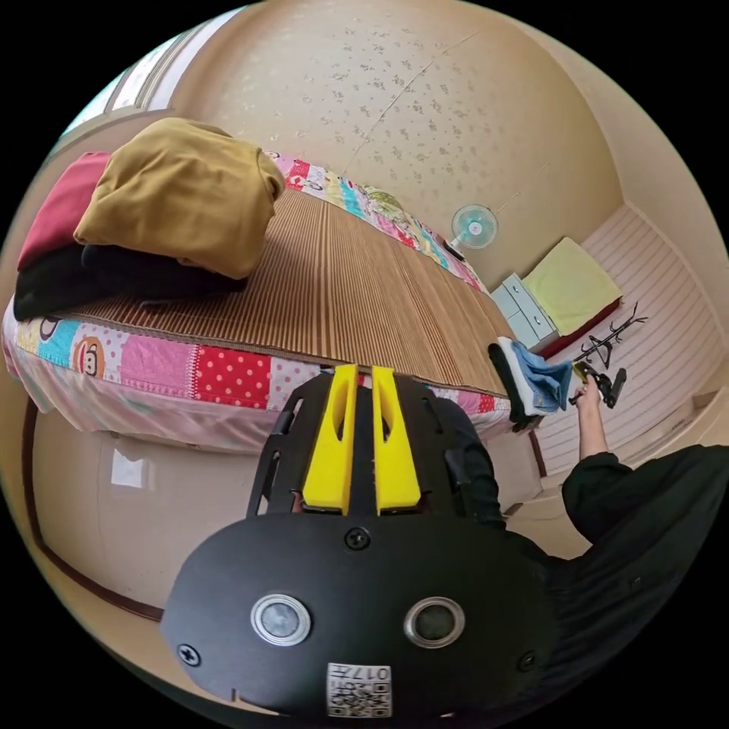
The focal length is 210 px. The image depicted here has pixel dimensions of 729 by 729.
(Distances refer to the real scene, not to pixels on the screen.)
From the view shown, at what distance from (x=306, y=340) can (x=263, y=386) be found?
4.12 inches

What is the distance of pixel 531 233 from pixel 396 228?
6.022ft

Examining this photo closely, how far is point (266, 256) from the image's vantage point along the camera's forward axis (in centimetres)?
40.2

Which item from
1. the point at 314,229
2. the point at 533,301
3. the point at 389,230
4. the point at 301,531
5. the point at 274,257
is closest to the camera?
the point at 301,531

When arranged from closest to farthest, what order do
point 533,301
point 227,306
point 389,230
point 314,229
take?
point 227,306
point 314,229
point 389,230
point 533,301

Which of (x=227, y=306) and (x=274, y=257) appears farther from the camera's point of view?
(x=274, y=257)

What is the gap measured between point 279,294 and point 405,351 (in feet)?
0.970

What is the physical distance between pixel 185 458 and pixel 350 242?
0.996 m

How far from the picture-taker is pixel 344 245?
0.614 meters

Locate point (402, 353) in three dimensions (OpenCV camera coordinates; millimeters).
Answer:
(75, -40, 476)

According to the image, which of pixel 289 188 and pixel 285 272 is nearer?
pixel 285 272

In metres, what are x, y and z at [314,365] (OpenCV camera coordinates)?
(-0.090, -0.009, 0.345)

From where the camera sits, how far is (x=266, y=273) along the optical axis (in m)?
0.379

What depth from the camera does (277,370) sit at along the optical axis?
0.309m

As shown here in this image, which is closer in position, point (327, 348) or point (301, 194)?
point (327, 348)

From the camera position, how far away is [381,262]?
0.693 m

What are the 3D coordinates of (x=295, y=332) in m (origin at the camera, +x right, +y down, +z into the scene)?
(-0.125, -0.064, 0.344)

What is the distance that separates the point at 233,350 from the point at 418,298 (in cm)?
59.5

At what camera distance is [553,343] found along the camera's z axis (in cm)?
186.6

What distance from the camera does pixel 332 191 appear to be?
91.6 cm

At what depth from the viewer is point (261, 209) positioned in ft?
0.679

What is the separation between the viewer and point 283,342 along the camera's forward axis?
323mm

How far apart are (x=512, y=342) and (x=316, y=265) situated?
849 millimetres
